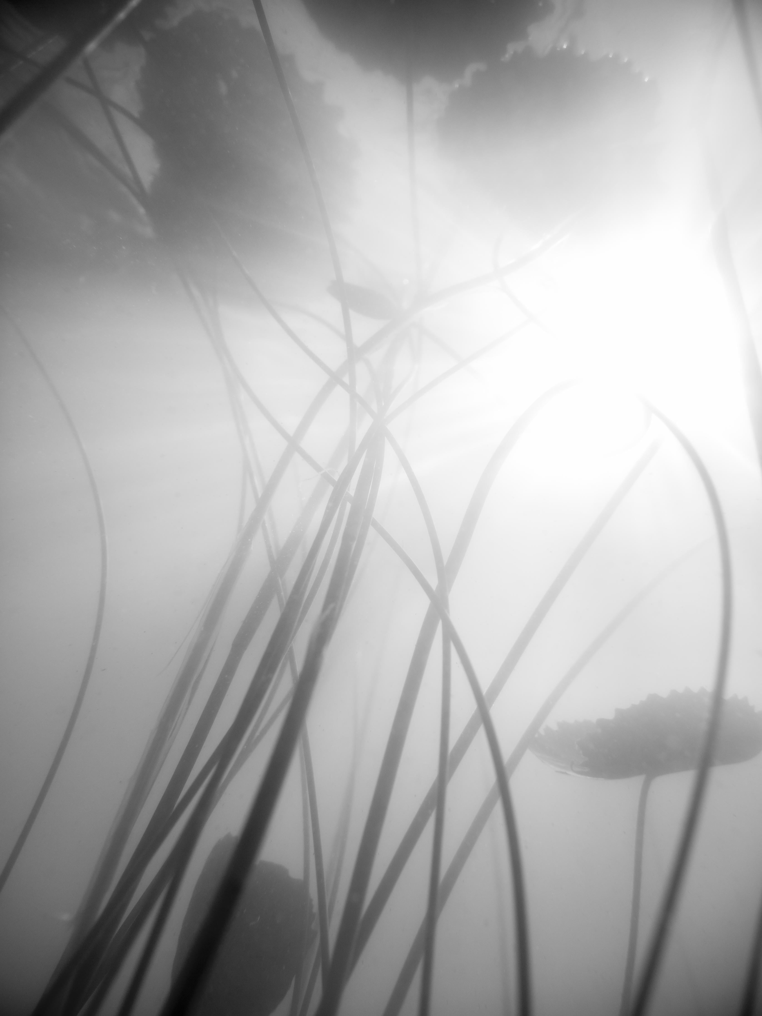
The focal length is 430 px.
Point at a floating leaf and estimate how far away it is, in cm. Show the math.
Pixel: (365, 301)
Edge pixels: (328, 285), (396, 314)
Span in pixels = sqrt((396 - 328)^2 + (314 - 285)^2) = 74 px
Real span ≈ 10.1 cm
Depth = focal length * real span / span in pixels = 430 * 10.1 / 74 = 58.7 cm
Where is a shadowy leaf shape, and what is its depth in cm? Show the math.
Pixel: (555, 132)
Edge pixels: (439, 132), (652, 132)
Span in pixels = 652 - 439 = 213 px
Real span ≈ 23.0 cm
Depth = focal length * real span / span in pixels = 430 * 23.0 / 213 = 46.4 cm
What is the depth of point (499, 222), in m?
0.538
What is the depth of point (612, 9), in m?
0.406
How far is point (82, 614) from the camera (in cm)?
59.9
